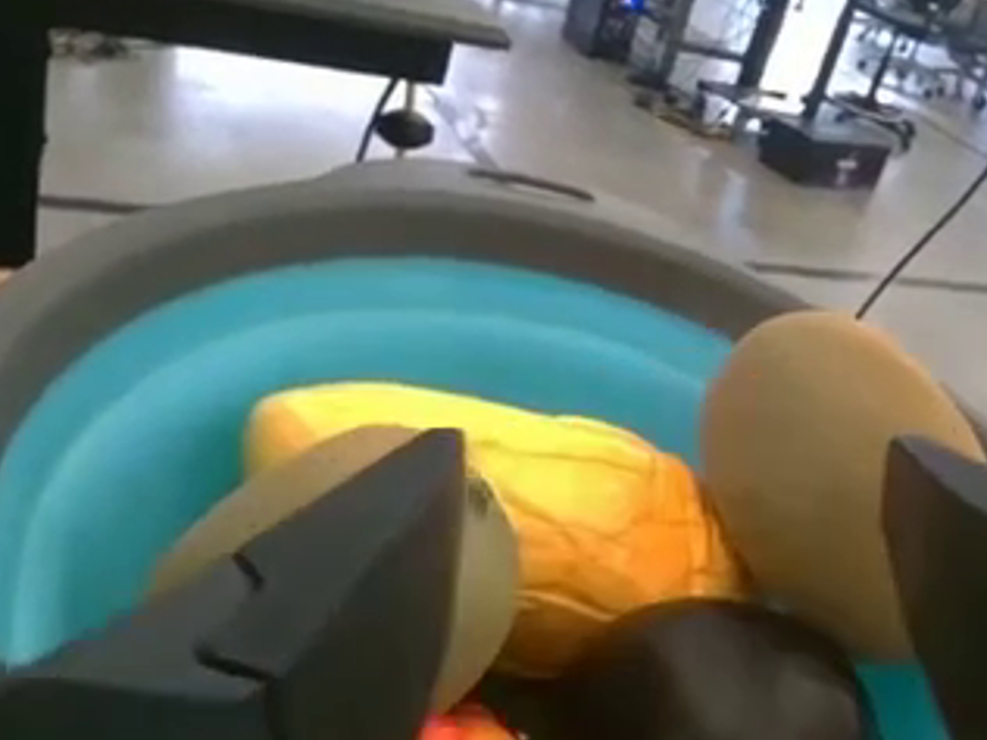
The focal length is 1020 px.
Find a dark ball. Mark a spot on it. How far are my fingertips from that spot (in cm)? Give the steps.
Where the fingertips would meet: pixel (697, 469), depth ≈ 10.9 cm
Dark ball: pixel (698, 685), depth ≈ 16.8 cm
Ahead = object depth − fingertip depth = 16.8 − 10.9 = 5.9 cm
Right of the fingertips ≈ 0.6 cm
Down from the fingertips ≈ 4.6 cm
Distance = √(ahead² + right² + down²) = √(5.9² + 0.6² + 4.6²) = 7.5 cm
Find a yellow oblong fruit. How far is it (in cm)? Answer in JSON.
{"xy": [541, 494], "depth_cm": 20.0}
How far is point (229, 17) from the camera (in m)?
0.76
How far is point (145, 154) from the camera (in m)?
2.75
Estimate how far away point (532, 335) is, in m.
0.26
